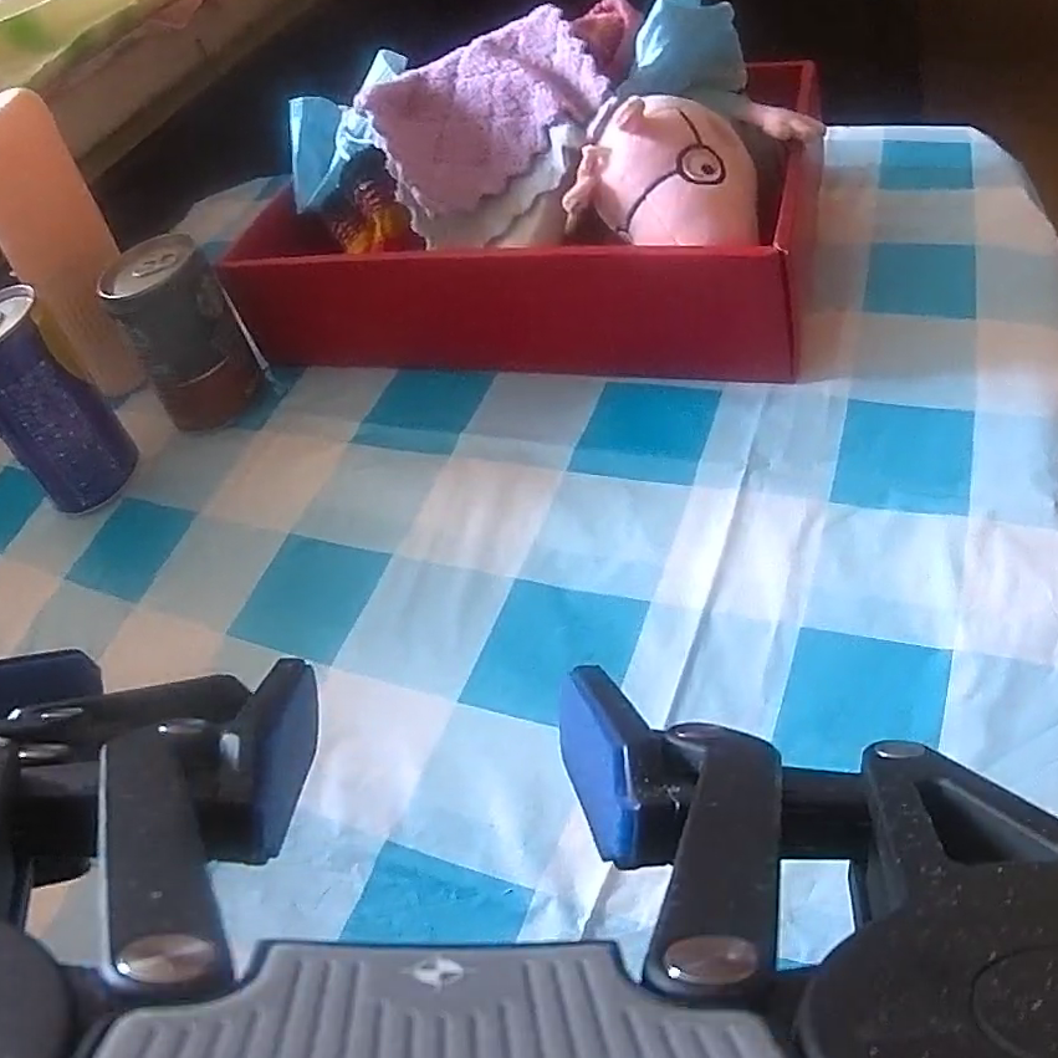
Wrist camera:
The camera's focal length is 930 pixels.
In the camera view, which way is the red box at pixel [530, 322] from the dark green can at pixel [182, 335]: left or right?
right
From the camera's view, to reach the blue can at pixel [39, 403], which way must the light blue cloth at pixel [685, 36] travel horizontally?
left
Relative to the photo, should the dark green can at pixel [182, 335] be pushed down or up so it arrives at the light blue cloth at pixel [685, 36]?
up
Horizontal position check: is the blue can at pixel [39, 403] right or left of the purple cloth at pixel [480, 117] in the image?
left
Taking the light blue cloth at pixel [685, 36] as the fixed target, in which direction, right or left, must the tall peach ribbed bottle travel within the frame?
right
